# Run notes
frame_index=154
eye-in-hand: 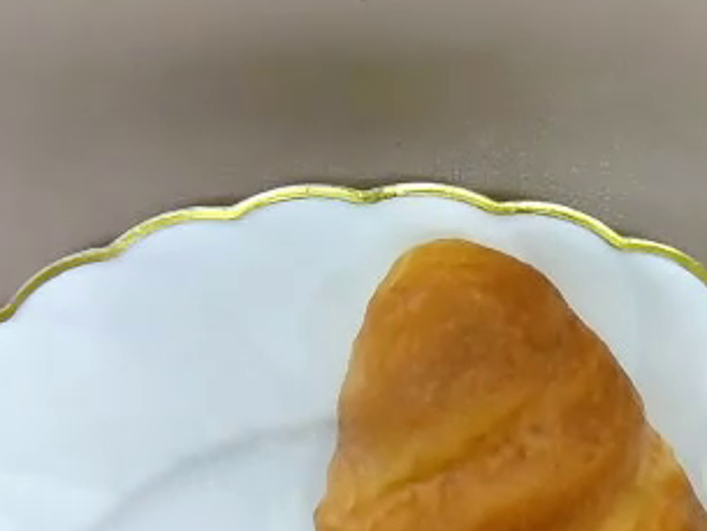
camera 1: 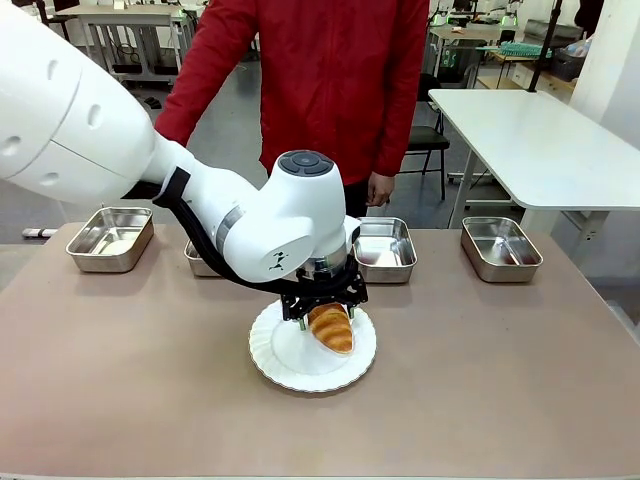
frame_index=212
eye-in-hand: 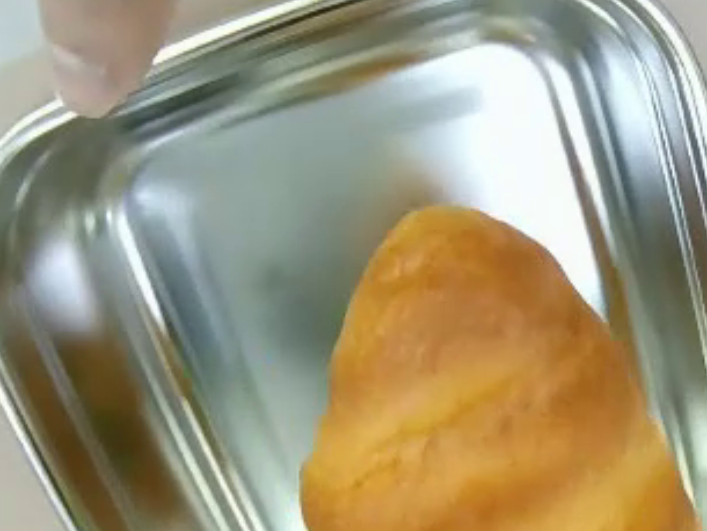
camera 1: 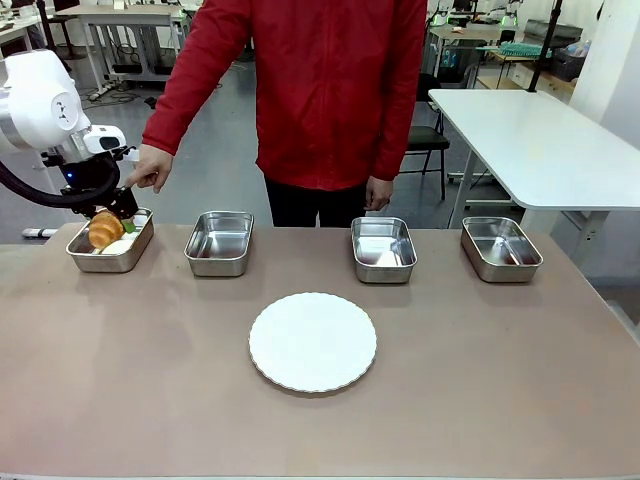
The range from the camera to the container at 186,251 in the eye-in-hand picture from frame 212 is 188 mm.
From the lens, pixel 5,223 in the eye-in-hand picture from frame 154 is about 136 mm away.
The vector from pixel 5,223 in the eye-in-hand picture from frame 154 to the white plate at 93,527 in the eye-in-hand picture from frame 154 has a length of 53 mm.
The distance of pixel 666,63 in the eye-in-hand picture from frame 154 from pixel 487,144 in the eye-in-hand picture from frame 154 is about 33 mm.
